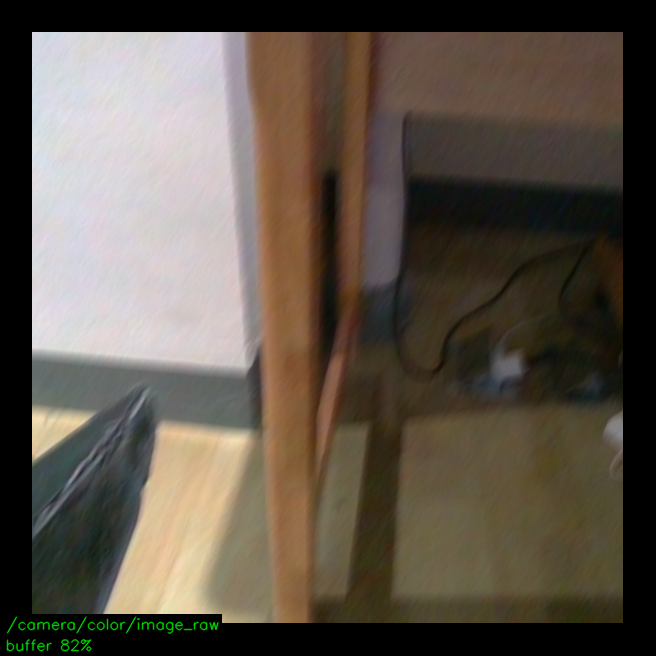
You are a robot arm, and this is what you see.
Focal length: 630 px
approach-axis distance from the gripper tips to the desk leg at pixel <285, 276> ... 27.6 cm
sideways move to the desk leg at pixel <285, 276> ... left by 4.8 cm
